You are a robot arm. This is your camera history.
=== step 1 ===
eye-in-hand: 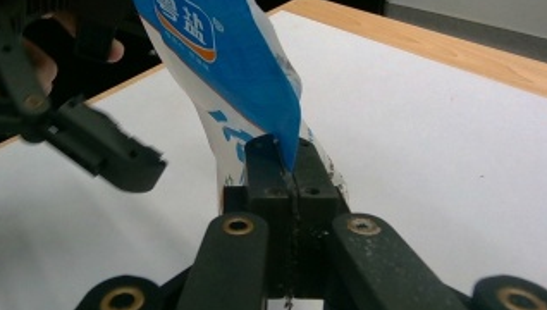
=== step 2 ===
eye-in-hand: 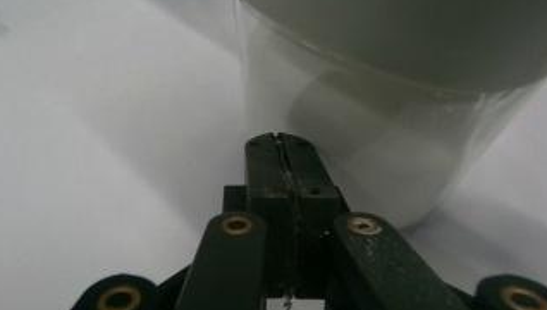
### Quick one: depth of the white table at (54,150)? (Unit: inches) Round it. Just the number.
6

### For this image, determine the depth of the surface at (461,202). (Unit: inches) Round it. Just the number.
5

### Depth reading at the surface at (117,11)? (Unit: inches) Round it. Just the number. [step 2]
7

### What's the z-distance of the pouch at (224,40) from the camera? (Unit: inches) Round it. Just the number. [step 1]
3

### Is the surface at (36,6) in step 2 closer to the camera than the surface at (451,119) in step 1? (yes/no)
Yes.

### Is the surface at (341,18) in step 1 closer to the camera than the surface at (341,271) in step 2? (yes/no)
No.

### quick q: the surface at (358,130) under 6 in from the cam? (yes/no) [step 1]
No.

